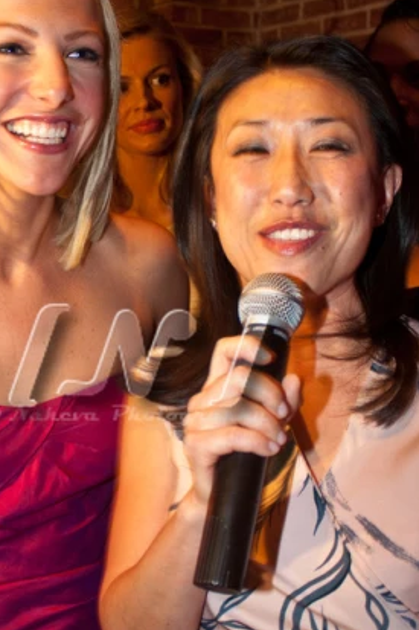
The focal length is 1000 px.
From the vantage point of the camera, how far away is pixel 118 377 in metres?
1.61

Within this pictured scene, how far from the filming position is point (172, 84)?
10.3 feet

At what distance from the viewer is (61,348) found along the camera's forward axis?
1586 millimetres

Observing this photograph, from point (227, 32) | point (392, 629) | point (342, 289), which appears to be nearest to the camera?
point (392, 629)

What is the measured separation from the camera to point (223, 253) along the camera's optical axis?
4.47 feet

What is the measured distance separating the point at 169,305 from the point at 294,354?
1.84ft

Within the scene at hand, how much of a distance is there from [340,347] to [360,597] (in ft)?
1.00

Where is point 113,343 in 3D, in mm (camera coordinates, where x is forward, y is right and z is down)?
(1641, -158, 48)

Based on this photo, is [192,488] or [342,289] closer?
[192,488]

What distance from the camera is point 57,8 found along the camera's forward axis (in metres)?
1.43

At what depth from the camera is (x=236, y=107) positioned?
125 cm

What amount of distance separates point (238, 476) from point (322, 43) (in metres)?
0.63

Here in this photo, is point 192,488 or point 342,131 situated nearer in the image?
point 192,488

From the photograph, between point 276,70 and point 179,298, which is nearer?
point 276,70

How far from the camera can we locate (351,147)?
120 cm

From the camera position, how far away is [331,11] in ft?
14.2

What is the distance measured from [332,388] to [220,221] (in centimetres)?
25

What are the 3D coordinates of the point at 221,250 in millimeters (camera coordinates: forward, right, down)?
(1364, 16, -87)

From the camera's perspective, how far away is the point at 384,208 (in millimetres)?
1282

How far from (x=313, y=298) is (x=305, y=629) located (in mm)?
377

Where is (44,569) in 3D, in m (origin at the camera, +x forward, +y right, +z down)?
(1.50, -0.25, 0.39)

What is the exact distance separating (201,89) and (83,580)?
0.76 meters

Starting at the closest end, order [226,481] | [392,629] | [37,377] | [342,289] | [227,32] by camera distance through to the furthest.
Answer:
1. [226,481]
2. [392,629]
3. [342,289]
4. [37,377]
5. [227,32]
